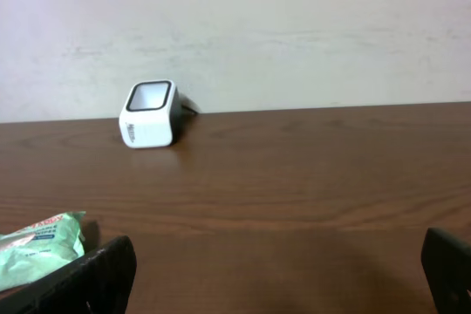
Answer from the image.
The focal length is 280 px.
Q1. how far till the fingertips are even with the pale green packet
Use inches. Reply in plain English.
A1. 5.4 in ahead.

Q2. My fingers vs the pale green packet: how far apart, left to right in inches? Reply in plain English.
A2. Roughly 9.1 in to the left.

